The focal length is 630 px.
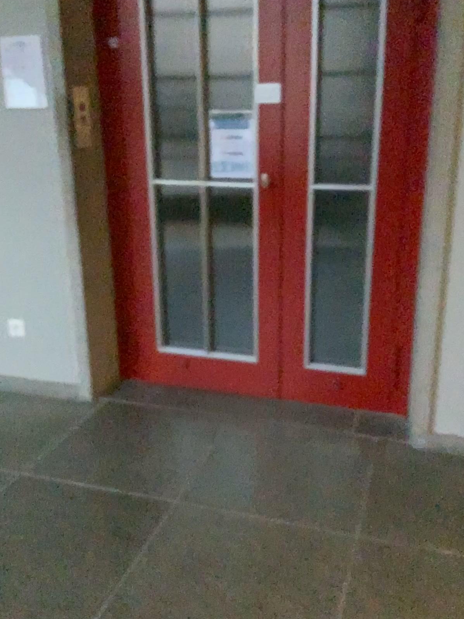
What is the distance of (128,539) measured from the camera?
2163 mm

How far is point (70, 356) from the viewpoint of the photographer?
317 centimetres

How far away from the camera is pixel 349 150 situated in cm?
269

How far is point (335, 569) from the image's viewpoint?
2.02 m

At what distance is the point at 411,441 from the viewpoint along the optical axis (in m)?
2.72

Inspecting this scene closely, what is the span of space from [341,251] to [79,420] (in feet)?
4.76

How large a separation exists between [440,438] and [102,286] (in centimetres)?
175

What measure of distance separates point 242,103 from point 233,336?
48.7 inches

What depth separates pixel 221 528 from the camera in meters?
2.21

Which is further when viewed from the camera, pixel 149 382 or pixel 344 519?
pixel 149 382

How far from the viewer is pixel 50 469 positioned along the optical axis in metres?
2.58

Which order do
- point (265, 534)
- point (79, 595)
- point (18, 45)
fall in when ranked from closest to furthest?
point (79, 595) < point (265, 534) < point (18, 45)

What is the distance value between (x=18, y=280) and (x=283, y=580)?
1.97 m

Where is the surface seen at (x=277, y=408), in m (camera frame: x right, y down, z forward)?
(0.22, 0.48, 3.07)

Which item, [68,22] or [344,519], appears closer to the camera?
[344,519]

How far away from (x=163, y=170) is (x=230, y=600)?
195cm

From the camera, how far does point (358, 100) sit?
2.62 metres

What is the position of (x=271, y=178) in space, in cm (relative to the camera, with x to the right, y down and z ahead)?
(18, -59, 283)

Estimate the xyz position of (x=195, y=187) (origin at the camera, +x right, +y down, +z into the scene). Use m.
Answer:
(-0.17, -0.58, 2.98)

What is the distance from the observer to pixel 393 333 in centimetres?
286

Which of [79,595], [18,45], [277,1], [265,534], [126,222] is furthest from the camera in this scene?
[126,222]

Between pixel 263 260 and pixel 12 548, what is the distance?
1.57 metres
